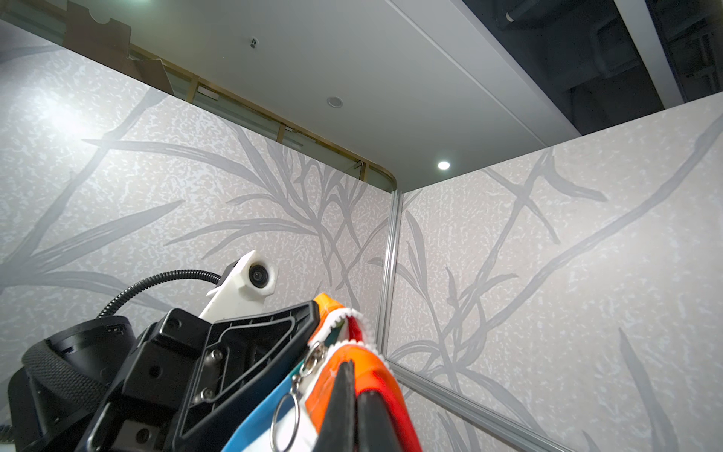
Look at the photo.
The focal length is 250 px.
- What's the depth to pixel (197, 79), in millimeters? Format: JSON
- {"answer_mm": 2135}
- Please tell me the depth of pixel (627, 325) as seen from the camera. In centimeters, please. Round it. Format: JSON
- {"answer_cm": 42}
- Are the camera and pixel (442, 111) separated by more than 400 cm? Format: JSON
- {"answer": false}
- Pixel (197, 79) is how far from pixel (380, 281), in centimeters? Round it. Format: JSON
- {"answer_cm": 230}
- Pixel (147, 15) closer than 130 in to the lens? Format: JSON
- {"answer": true}
